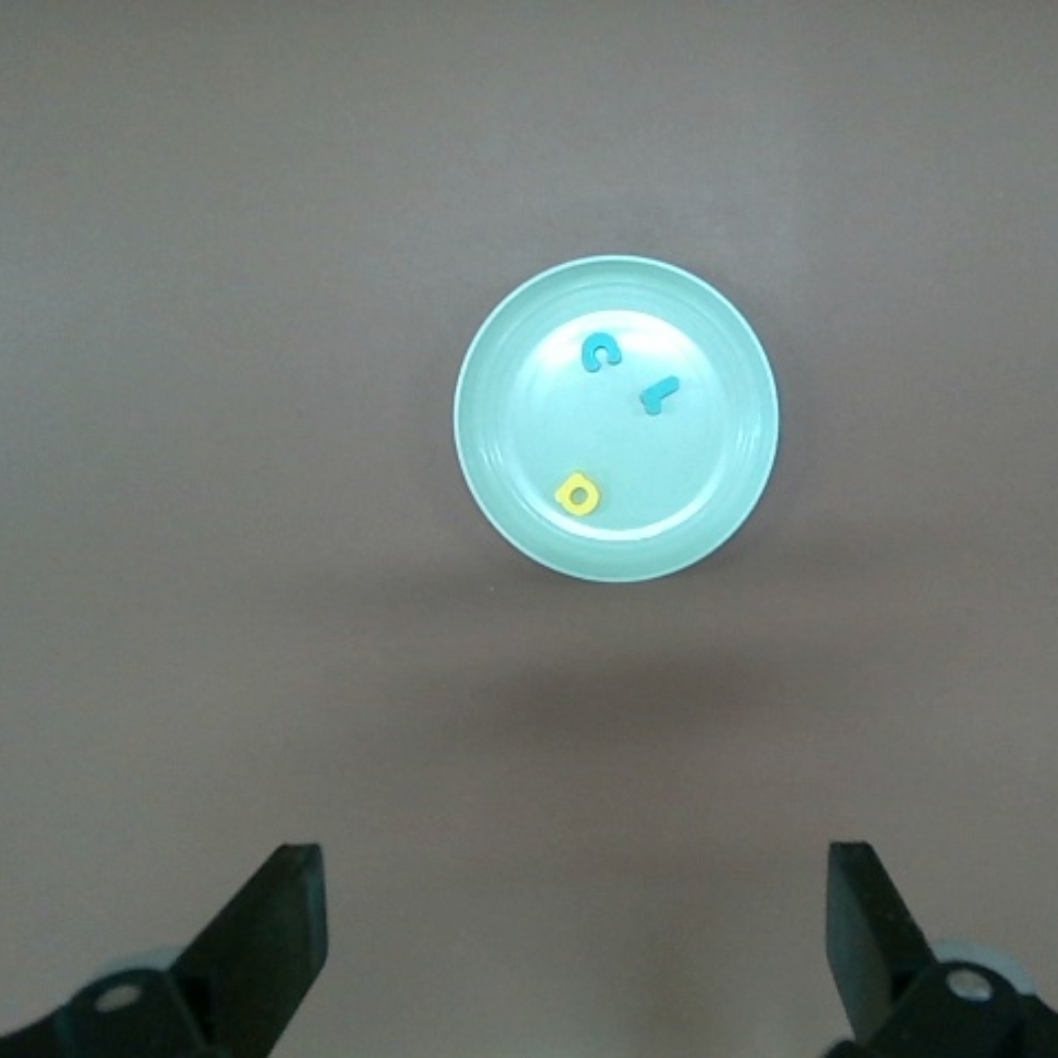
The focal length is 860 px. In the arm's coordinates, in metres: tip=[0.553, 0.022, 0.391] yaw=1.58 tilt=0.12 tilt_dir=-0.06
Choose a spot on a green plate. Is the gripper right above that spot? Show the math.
Green plate: pixel (613, 395)
Where the gripper would land: (621, 510)
Gap right in the picture ~ -0.003 m
Gap up in the picture ~ 0.072 m
Picture right, in the arm's axes = (cos(yaw), sin(yaw)) = (cos(1.58), sin(1.58)) = (-0.009, 1.000)
Picture up, in the arm's axes = (-sin(yaw), cos(yaw)) = (-1.000, -0.009)
Move = gap right * picture right + gap up * picture up = -0.003 * (-0.009, 1.000) + 0.072 * (-1.000, -0.009) = (-0.072, -0.004) m
Target = tip + move = (0.553, 0.022) + (-0.072, -0.004) = (0.481, 0.018) m
Distance to move = sqrt((-0.072)**2 + (-0.004)**2) = 0.072 m
Lined up (within 0.02 m)? 0.072 >= 0.02, so no
